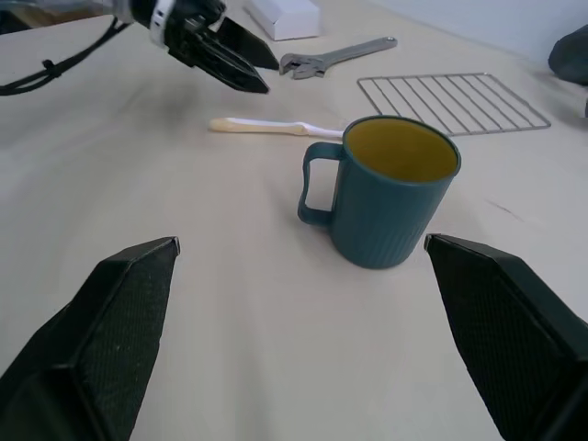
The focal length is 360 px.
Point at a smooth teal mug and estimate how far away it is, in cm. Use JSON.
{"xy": [384, 206], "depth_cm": 24.3}
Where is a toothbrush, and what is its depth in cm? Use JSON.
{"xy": [221, 124], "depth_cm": 41.1}
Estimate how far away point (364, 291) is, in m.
0.28
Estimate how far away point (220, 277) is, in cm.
28.8
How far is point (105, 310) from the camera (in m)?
0.06
